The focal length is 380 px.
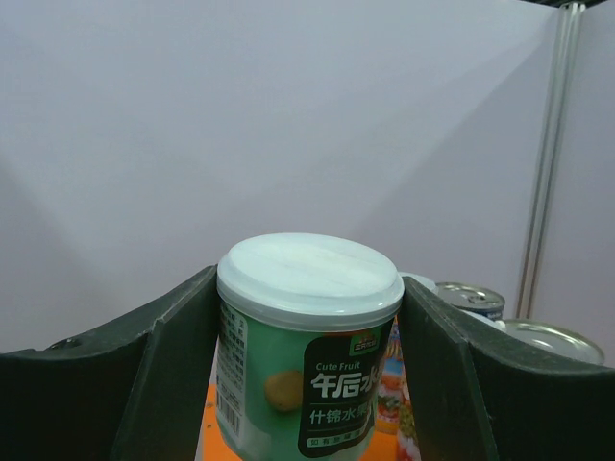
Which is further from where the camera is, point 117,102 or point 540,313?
point 540,313

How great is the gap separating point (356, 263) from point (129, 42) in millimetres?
595

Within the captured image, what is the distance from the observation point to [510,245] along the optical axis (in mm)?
847

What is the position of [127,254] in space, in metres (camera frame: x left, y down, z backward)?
(0.304, 0.033, -0.611)

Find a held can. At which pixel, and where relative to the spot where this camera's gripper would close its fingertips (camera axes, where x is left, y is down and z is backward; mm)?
(307, 394), offset (1, 31, 33)

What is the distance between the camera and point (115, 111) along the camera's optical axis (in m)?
0.57

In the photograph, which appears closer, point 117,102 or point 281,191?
point 117,102

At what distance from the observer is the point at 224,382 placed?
131 mm

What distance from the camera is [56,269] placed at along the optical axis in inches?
22.88

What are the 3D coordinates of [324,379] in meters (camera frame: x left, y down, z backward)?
(-0.003, 0.045, -0.115)

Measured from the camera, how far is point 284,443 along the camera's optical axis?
0.12 metres

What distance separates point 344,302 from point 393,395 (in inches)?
10.86

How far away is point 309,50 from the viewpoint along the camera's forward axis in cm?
64.2

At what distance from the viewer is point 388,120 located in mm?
708

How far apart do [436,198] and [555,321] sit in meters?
0.38

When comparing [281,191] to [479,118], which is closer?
[281,191]

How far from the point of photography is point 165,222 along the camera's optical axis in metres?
0.62

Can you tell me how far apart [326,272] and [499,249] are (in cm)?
82.4
